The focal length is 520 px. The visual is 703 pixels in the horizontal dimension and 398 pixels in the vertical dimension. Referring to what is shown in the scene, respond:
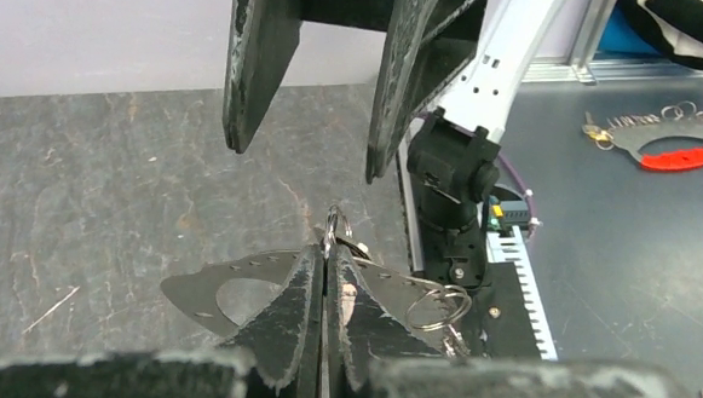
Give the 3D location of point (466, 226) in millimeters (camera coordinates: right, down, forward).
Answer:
(127, 31, 587)

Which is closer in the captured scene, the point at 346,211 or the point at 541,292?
the point at 541,292

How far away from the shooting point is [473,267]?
570 mm

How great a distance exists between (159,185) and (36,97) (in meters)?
0.30

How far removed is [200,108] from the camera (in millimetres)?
762

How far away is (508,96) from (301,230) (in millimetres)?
275

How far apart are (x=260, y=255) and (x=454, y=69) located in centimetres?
43.9

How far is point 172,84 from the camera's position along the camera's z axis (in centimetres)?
83.0

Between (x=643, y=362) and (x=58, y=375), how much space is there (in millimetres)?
585

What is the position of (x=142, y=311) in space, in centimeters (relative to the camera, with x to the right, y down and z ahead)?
(-22.3, 11.9, 54.8)

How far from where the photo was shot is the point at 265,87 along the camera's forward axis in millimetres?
158

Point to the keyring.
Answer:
(211, 289)

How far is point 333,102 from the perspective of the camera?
2.523ft

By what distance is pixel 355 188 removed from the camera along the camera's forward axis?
660 millimetres

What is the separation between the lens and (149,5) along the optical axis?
727 mm

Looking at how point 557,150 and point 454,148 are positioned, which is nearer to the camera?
point 454,148

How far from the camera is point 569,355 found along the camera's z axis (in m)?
0.52

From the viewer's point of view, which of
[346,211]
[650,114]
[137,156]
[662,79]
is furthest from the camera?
[662,79]
